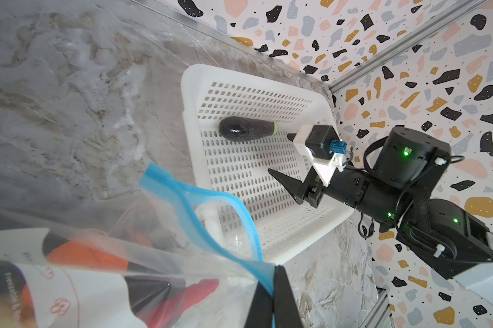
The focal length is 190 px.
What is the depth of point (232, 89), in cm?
30.3
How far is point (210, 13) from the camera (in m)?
0.40
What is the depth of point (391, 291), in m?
0.68
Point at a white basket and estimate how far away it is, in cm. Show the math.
Pixel: (221, 93)
Edge pixels: (249, 75), (287, 260)
Size in pixels = √((287 - 249)² + (260 - 75)²) = 189 px
Physical size ≈ 26.7 cm
Distance = focal length × physical size / size in pixels = 190 × 26.7 / 189 = 26.8 cm
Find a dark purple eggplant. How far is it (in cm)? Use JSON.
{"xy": [239, 129], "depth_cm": 34.5}
